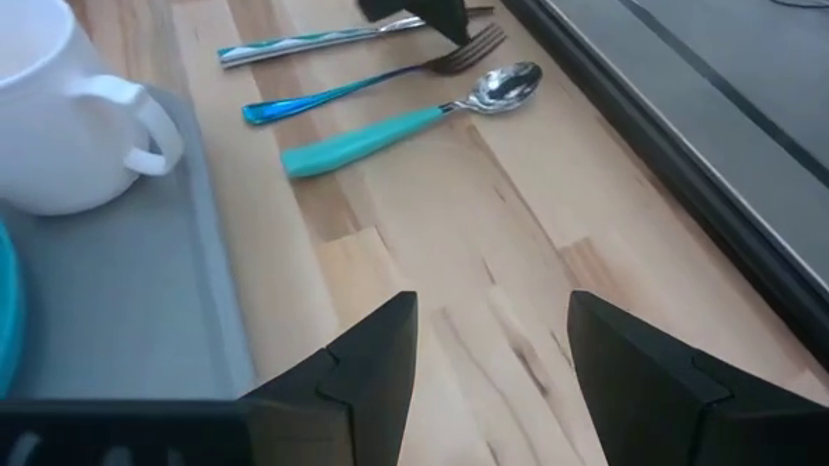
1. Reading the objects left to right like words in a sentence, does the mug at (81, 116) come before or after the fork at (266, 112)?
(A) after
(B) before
(B) before
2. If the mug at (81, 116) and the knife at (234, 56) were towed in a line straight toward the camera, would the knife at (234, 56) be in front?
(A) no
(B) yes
(A) no
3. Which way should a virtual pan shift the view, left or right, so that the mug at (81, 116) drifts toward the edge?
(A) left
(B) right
(B) right
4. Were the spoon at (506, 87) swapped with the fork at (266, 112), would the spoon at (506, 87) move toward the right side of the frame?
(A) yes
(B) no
(B) no
